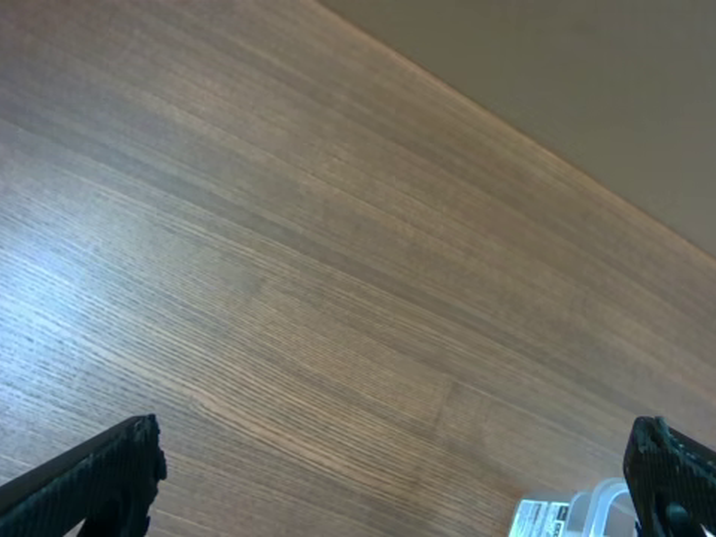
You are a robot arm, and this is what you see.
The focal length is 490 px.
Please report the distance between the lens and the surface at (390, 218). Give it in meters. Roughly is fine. roughly 0.41 m
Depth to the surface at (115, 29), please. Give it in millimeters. roughly 402 mm
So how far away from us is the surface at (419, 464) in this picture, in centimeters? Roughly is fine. roughly 35 cm
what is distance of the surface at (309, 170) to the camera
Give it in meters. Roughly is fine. roughly 0.41 m
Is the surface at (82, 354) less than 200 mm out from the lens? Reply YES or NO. NO
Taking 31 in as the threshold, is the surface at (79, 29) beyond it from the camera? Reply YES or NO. NO
